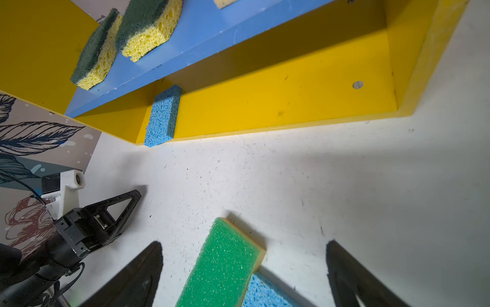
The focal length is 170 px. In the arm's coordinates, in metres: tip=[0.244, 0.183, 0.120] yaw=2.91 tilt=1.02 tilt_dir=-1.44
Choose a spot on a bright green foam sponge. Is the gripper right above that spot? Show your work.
Bright green foam sponge: pixel (230, 257)
Going straight down, the gripper lands at: (296, 243)
Gap right in the image ≈ -0.070 m
Gap up in the image ≈ -0.012 m
Image right, in the arm's axes = (cos(yaw), sin(yaw)) = (cos(2.91), sin(2.91)) = (-0.973, 0.230)
Image up, in the arm's axes = (-sin(yaw), cos(yaw)) = (-0.230, -0.973)
Move = gap right * image right + gap up * image up = -0.070 * (-0.973, 0.230) + (-0.012) * (-0.230, -0.973) = (0.071, -0.004) m
Goal = tip + move = (0.244, 0.183) + (0.071, -0.004) = (0.315, 0.179) m
Distance to move = sqrt(0.071^2 + (-0.004)^2) = 0.071 m
Lined up (within 0.02 m)? 0.071 >= 0.02, so no
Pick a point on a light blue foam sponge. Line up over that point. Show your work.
Light blue foam sponge: pixel (160, 128)
Going straight down, the gripper lands at: (296, 243)
Gap right in the image ≈ -0.238 m
Gap up in the image ≈ 0.194 m
Image right, in the arm's axes = (cos(yaw), sin(yaw)) = (cos(2.91), sin(2.91)) = (-0.973, 0.230)
Image up, in the arm's axes = (-sin(yaw), cos(yaw)) = (-0.230, -0.973)
Move = gap right * image right + gap up * image up = -0.238 * (-0.973, 0.230) + 0.194 * (-0.230, -0.973) = (0.187, -0.244) m
Goal = tip + move = (0.244, 0.183) + (0.187, -0.244) = (0.431, -0.061) m
Distance to move = sqrt(0.187^2 + (-0.244)^2) = 0.307 m
Lined up to begin with (within 0.02 m)? 0.307 >= 0.02, so no
